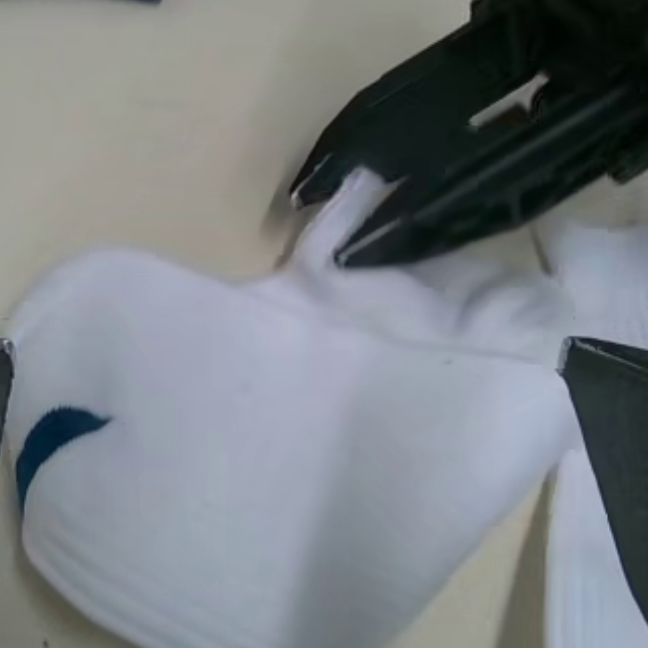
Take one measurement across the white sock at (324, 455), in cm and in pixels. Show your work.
Actual span ≈ 10.4 cm
Endpoints: (102, 253), (453, 572)
Apparent span = sqrt((453 - 102)^2 + (572 - 253)^2) = 474 px
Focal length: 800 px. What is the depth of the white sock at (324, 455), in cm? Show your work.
Distance from the camera = focal length * actual span / apparent span = 800 * 10.4 / 474 = 17.6 cm
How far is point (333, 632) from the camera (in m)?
0.149
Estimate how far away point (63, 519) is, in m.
0.149
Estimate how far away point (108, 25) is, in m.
0.265
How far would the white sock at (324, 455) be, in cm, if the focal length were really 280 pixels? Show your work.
Distance from the camera = focal length * actual span / apparent span = 280 * 10.4 / 474 = 6.1 cm
